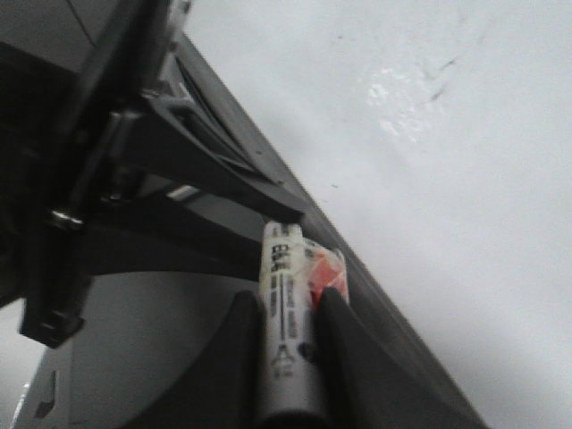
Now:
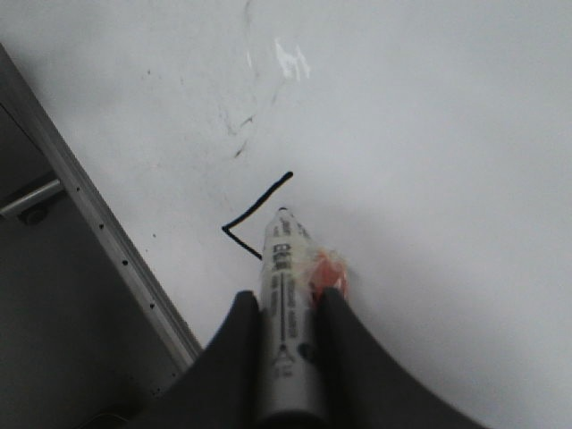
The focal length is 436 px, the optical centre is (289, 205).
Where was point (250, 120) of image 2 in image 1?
[452, 63]
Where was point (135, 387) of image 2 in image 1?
hidden
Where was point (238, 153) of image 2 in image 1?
[435, 96]
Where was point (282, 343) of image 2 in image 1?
moved
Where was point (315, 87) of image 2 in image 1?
[530, 21]
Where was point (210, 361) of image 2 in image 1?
on the gripper
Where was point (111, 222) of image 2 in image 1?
[290, 178]
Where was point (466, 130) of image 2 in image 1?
out of view
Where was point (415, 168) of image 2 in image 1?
out of view
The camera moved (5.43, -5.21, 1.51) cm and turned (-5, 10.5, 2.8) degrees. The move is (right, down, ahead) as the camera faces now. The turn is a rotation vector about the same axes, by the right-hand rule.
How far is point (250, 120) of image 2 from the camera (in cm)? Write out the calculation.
Same point in image 1: (452, 63)
Lens distortion: small
Without the rotation = (452, 63) rotated by (5, -10.5, -2.8) degrees = (362, 22)
Shift in x = 362 − 250 = 112 px
Pixels from centre = 362 − 289 = 73 px
Depth = (focal length × move right − pixels from centre × move ahead) ÷ shift = (436 × 5.43 − 73 × 1.51) ÷ 112 = (2367.48 − 110.23) ÷ 112 = 2257.25 ÷ 112 = 20.2 cm
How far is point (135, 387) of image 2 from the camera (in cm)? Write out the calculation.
Same point in image 1: hidden, so can't triangulate
Depth ≈ 105.5 cm
